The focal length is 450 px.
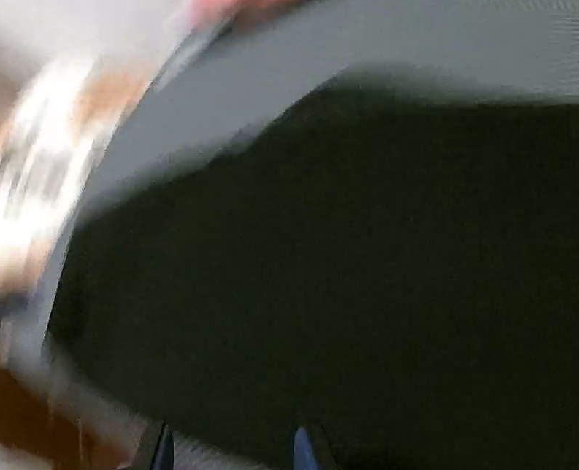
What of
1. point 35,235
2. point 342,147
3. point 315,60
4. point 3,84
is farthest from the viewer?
point 3,84

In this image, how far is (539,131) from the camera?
175mm

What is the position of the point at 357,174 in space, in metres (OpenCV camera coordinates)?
(0.035, -0.031, 0.230)

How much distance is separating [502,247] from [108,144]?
2.478 ft

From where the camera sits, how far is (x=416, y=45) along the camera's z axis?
293mm

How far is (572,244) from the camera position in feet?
0.470

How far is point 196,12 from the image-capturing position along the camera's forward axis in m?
0.579

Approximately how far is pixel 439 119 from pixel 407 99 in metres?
0.029

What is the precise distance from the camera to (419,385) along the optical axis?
15.4cm

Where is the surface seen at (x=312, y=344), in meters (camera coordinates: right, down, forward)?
(0.010, 0.047, 0.193)

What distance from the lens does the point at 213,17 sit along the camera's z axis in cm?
55.9

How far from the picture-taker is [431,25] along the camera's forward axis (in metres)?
0.294

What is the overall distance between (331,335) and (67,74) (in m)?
1.013

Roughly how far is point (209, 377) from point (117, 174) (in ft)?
1.549

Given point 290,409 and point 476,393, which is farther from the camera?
point 290,409

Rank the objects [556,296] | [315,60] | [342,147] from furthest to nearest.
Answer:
[315,60], [342,147], [556,296]

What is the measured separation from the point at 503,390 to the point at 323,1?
452 millimetres

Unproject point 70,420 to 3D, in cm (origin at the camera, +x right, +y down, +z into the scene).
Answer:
(-62.6, 51.8, 110.5)

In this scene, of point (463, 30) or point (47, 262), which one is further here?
point (47, 262)

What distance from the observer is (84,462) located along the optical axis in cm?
111.2

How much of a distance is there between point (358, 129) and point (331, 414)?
0.155 metres

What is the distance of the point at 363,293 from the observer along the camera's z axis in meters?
0.190

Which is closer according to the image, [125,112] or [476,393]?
[476,393]
